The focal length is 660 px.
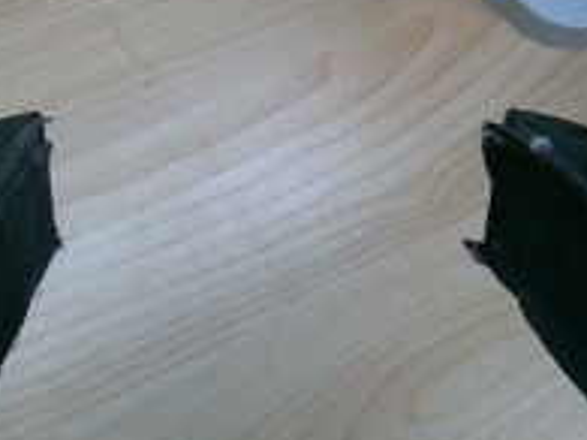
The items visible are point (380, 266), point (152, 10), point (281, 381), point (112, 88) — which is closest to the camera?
point (281, 381)

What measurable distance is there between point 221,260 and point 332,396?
0.179ft

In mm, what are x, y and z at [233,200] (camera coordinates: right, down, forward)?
(-21, -7, 226)

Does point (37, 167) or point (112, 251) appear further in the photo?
point (112, 251)

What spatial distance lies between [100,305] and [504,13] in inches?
7.97

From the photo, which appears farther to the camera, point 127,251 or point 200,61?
point 200,61

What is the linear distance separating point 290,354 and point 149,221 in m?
0.064

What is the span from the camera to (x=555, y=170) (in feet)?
0.309

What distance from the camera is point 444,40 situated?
0.271 meters

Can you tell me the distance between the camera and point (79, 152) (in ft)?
0.752

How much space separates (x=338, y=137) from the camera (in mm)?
243

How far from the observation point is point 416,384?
203mm

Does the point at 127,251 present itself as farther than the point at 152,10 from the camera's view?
No

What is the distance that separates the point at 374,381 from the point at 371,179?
0.071 m

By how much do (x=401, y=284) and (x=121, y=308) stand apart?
0.090 m

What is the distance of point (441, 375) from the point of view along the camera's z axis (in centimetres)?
20.5

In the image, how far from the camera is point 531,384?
206 mm

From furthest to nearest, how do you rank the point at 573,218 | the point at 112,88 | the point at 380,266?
the point at 112,88 → the point at 380,266 → the point at 573,218

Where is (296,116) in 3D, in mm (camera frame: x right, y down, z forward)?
(1, -39, 246)

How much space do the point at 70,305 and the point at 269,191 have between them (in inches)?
3.02

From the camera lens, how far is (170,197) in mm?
224

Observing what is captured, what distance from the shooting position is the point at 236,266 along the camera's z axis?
0.703ft

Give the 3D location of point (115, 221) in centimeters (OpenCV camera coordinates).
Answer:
(-6.1, 0.0, 21.8)
